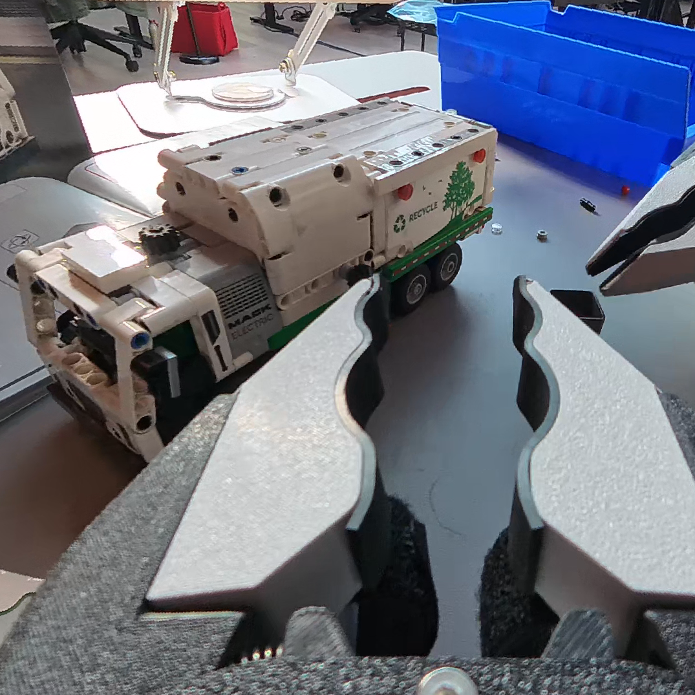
I'd like the distance from the camera to the blue bin at (600, 83). A rough figure will do. The blue bin at (600, 83) sits about 0.42 m away.
Using depth, how far is the blue bin at (600, 83) from the spot at (552, 514)? A rough figure will do. Looks like 0.47 m.
Looking at this photo, what's the depth of the spot at (271, 15)? A rough figure will do. 4.76 m, roughly.
